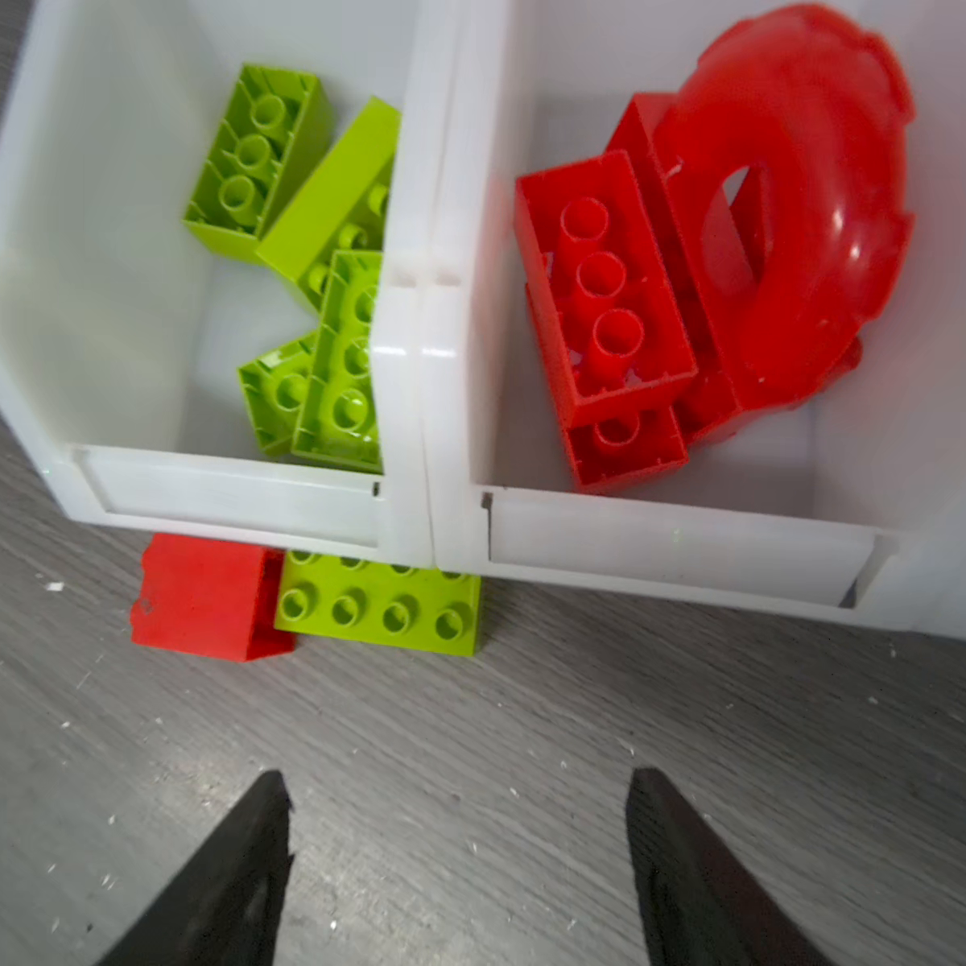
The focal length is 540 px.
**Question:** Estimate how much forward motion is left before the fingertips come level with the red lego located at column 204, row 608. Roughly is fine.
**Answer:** 67 mm

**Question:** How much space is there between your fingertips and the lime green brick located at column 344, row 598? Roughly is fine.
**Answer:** 79 mm

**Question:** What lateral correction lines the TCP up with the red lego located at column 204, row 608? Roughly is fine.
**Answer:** Left: 75 mm

